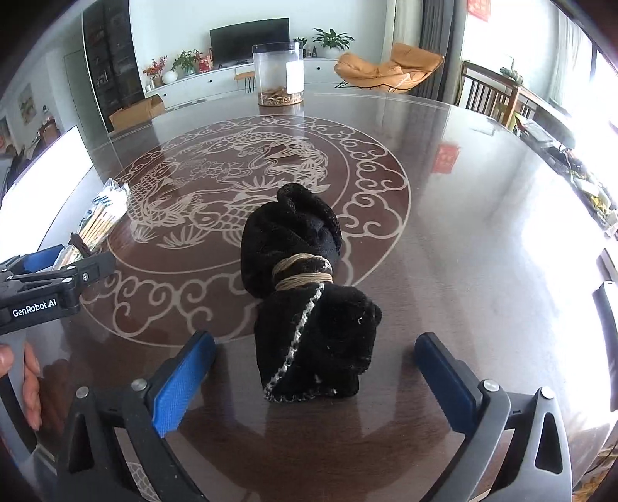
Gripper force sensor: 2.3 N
Prompt: Measure the straight-line distance from pixel 468,154 to the table at 482,201. [inches]
Response: Roughly 4.6 inches

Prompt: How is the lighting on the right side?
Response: Very bright, with glare

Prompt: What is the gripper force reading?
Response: 2.3 N

Prompt: Need the closer of the table at 482,201 and pixel 408,264 to the camera.
Response: Pixel 408,264

Prompt: Please tell me the depth of pixel 468,154 as seen from the camera. [inches]
Response: Roughly 9.7 inches

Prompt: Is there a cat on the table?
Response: No, there is no cat on the table.

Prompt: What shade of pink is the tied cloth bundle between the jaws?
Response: Black

